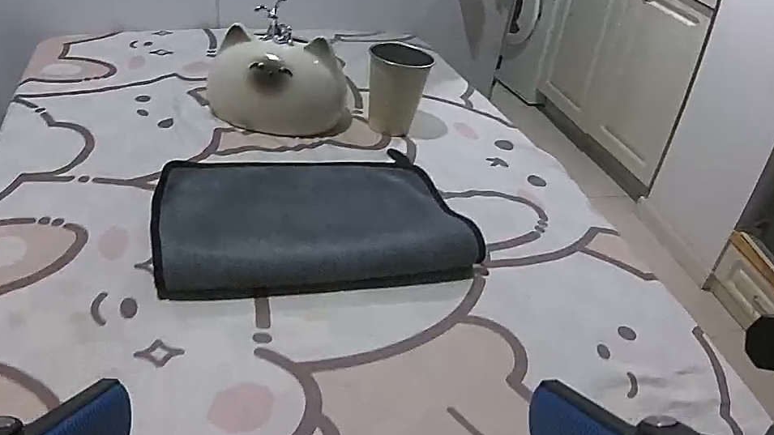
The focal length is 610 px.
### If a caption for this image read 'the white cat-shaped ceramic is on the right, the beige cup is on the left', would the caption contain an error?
Yes

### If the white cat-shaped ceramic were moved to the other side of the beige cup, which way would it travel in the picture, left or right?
Right

